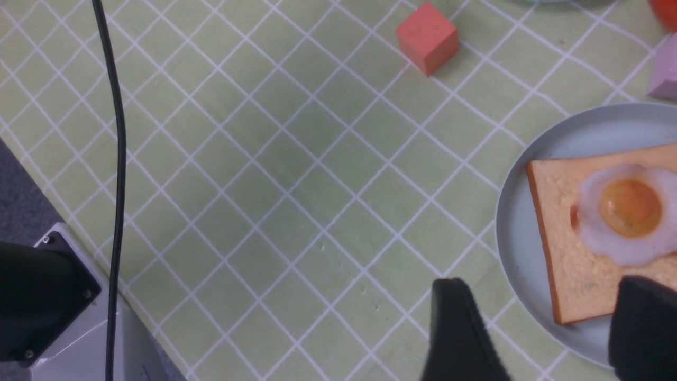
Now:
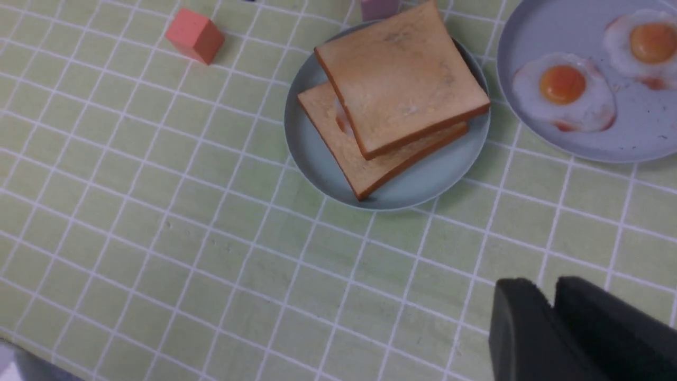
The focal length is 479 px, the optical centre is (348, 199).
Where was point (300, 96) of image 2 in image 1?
[534, 164]
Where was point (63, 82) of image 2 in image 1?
[260, 32]
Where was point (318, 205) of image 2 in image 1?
[502, 304]
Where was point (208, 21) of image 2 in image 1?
[453, 30]
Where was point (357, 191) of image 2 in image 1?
[563, 317]
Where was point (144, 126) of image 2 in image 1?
[331, 120]
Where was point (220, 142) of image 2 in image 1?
[410, 175]
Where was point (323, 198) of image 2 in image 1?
[511, 298]
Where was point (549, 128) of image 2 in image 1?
out of view
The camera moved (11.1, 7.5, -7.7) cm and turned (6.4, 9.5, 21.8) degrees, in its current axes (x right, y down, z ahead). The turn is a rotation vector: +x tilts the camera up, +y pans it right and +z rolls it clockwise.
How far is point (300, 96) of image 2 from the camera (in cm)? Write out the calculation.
Match in image 1: (534, 164)
Lens distortion: small
Without the rotation = (534, 164) rotated by (-6.4, -9.5, -21.8) degrees = (433, 168)
Disparity in x = 433 - 300 = 133 px
Pixels from centre = 433 - 348 = 85 px
Depth = (focal length * move right - pixels from centre * move ahead) / disparity = (479 * 11.1 - 85 * (-7.7)) / 133 = (5316.9 - (-654.5)) / 133 = 5971.4 / 133 = 44.9 cm
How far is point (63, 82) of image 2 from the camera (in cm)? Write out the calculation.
Match in image 1: (260, 32)
Lens distortion: small
Without the rotation = (260, 32) rotated by (-6.4, -9.5, -21.8) degrees = (132, 142)
Disparity in x = 132 - 63 = 69 px
Pixels from centre = 132 - 348 = -216 px
Depth = (focal length * move right - pixels from centre * move ahead) / disparity = (479 * 11.1 - (-216) * (-7.7)) / 69 = (5316.9 - 1663.2) / 69 = 3653.7 / 69 = 53.0 cm
